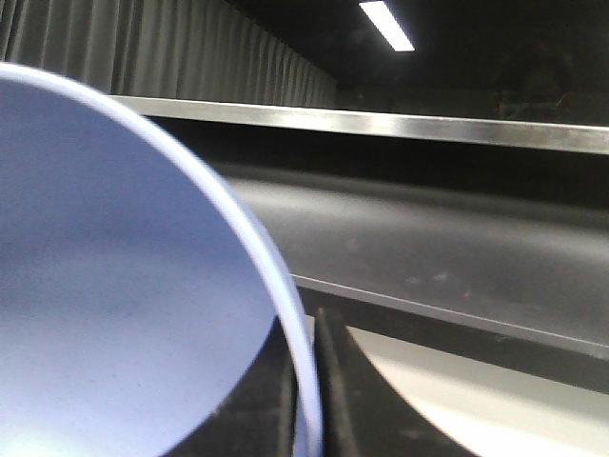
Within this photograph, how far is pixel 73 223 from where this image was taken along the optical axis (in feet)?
0.469

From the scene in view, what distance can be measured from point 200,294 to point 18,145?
0.064m

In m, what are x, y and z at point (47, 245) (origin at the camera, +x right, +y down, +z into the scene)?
(-0.081, 0.008, 0.145)

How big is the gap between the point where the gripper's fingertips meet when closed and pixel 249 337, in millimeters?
28

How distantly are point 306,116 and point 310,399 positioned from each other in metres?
0.277

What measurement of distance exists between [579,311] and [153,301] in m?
0.241

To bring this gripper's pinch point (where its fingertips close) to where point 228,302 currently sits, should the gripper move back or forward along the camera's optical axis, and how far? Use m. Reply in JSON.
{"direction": "forward", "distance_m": 0.022}

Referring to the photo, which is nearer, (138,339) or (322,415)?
(322,415)

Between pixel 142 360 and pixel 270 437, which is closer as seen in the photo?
pixel 270 437

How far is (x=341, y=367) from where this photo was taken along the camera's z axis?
86mm

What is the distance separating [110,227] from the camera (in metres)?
0.142

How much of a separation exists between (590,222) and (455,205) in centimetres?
8.3

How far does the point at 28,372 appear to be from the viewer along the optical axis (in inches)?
5.82

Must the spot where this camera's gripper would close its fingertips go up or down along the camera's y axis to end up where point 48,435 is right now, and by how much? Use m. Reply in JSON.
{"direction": "down", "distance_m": 0.036}

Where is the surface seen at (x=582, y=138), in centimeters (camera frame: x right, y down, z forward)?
(15.8, -4.6, 27.1)

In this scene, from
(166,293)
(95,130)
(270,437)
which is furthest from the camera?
(166,293)

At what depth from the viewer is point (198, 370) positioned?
0.145m

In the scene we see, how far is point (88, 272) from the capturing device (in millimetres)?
148

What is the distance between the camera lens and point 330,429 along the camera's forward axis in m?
0.074

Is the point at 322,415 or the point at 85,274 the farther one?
the point at 85,274

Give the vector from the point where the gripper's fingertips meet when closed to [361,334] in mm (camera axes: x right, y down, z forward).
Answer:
(41, 60, 253)

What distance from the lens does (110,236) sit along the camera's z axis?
14.4cm

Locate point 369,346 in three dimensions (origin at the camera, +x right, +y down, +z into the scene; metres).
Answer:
(0.048, 0.100, 0.366)

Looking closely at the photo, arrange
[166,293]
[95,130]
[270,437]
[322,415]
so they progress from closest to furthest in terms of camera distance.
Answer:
[270,437]
[322,415]
[95,130]
[166,293]

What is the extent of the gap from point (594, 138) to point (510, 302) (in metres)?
0.106

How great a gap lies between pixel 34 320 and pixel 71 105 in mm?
75

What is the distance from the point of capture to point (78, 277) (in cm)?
14.8
